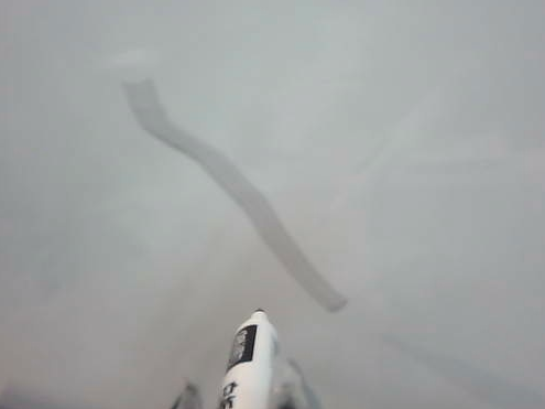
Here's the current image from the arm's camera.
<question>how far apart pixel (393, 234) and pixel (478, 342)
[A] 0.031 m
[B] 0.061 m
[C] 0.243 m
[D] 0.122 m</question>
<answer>[D] 0.122 m</answer>
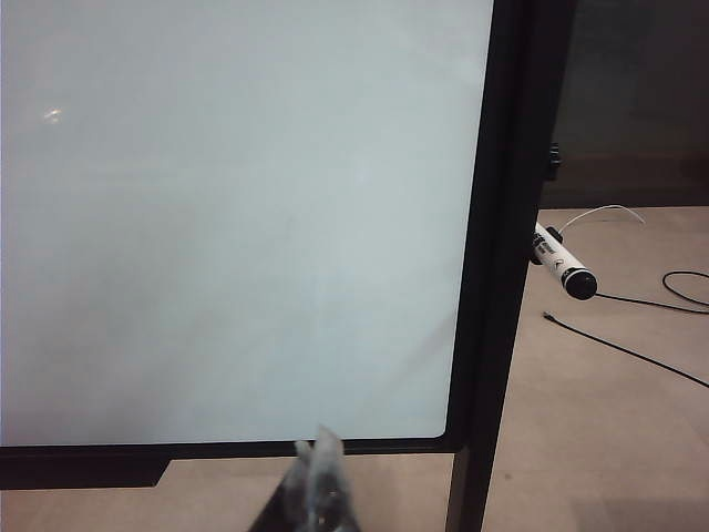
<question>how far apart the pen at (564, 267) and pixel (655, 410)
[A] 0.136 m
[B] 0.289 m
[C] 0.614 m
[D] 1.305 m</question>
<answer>[D] 1.305 m</answer>
